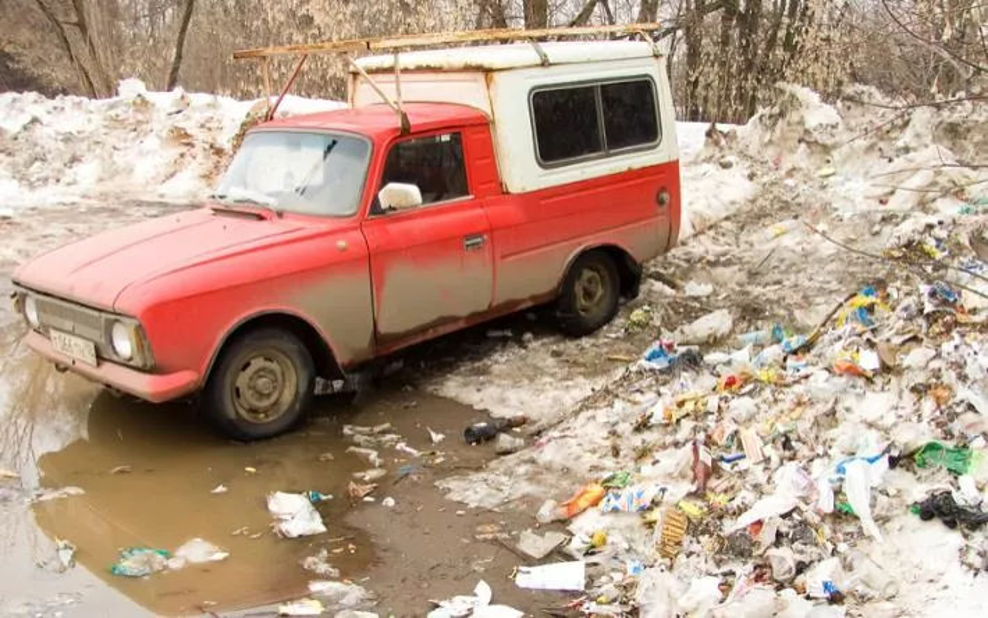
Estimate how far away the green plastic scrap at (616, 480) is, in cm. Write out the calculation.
Endpoints: (601, 481), (631, 476)
True size ≈ 16.4 cm
Size in pixels = sqrt((631 - 601)^2 + (481 - 476)^2) = 30 px
Focal length ≈ 930 px
Distance from the camera = focal length * true size / size in pixels = 930 * 16.4 / 30 = 508.4 cm
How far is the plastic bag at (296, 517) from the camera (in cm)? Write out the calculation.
Endpoints: (268, 495), (326, 531)
True size ≈ 35.4 cm
Size in pixels = sqrt((326 - 268)^2 + (531 - 495)^2) = 68 px
Distance from the camera = focal length * true size / size in pixels = 930 * 35.4 / 68 = 484.1 cm
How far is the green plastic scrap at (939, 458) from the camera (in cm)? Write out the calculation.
Endpoints: (914, 452), (971, 462)
True size ≈ 25.7 cm
Size in pixels = sqrt((971 - 914)^2 + (462 - 452)^2) = 58 px
Distance from the camera = focal length * true size / size in pixels = 930 * 25.7 / 58 = 412.1 cm
